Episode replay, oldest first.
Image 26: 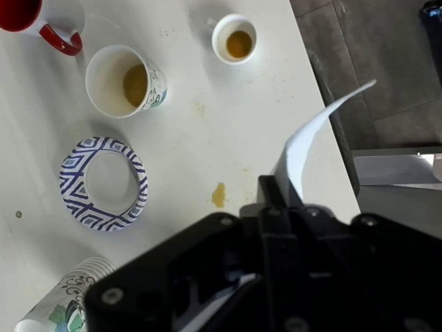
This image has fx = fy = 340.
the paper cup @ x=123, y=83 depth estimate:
49.5 cm
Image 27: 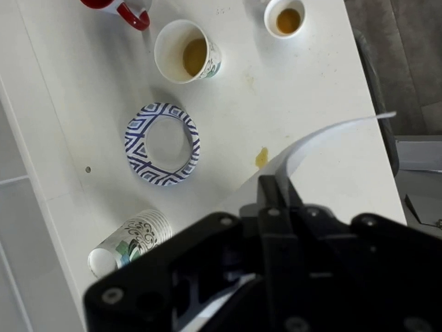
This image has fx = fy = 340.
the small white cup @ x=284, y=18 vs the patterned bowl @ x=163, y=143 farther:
the patterned bowl
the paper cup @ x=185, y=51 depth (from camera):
56.6 cm
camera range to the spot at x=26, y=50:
67.9 cm
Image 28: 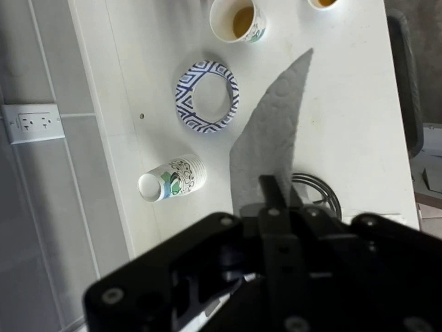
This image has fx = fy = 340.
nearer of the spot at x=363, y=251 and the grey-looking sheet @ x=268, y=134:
the spot at x=363, y=251
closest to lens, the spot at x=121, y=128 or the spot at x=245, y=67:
the spot at x=245, y=67
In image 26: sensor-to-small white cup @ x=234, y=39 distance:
48.2 cm
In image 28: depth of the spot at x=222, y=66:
68.8 cm
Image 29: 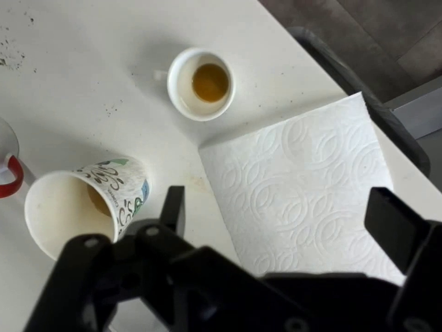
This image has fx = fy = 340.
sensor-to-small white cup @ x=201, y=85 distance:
33.7 cm
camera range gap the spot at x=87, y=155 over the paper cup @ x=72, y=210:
5.3 cm
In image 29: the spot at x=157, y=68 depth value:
34.6 cm
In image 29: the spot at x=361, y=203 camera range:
34.7 cm
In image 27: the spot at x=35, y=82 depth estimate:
68.0 cm
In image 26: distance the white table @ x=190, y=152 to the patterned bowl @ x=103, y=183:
15.8 cm
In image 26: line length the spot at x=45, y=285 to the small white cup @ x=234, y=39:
54.5 cm
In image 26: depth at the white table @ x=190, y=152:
52.7 cm
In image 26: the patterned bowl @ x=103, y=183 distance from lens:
55.5 cm
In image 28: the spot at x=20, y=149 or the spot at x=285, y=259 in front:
the spot at x=285, y=259
